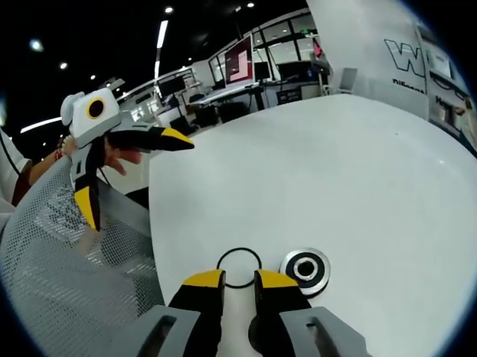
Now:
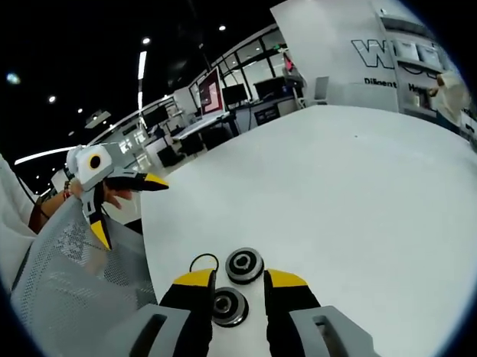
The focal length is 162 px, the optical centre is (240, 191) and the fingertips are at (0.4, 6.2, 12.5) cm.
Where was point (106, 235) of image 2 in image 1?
[92, 207]
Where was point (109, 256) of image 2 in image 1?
[104, 236]
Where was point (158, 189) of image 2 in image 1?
[178, 148]
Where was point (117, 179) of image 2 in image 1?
[123, 133]
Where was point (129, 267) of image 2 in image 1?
[128, 250]
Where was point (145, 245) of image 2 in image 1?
[150, 224]
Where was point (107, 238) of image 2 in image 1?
[94, 212]
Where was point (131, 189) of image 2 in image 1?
[141, 149]
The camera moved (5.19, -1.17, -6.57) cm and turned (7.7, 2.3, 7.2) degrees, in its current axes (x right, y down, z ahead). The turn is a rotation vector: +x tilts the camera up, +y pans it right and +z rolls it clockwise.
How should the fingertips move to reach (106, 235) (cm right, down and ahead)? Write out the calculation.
In image 1: (92, 207)
Lens distortion: too large to triangulate
Depth by eye ≈ 15.9 cm
Right of the camera ≈ -18.3 cm
Down from the camera ≈ 6.0 cm
From the fingertips = (right, down, depth) - fingertips = (-18.3, 6.0, 15.9) - (0.4, 6.2, 12.5) = (-18.7, -0.2, 3.4) cm
Would closing now pinch that exact spot? no
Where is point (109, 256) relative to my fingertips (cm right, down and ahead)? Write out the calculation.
In image 1: (104, 236)
Lens distortion: too large to triangulate
Depth by eye ≈ 19.1 cm
Right of the camera ≈ -22.0 cm
Down from the camera ≈ 10.9 cm
From the fingertips = (right, down, depth) - fingertips = (-22.0, 10.9, 19.1) - (0.4, 6.2, 12.5) = (-22.4, 4.7, 6.6) cm
Would closing now pinch that exact spot? no
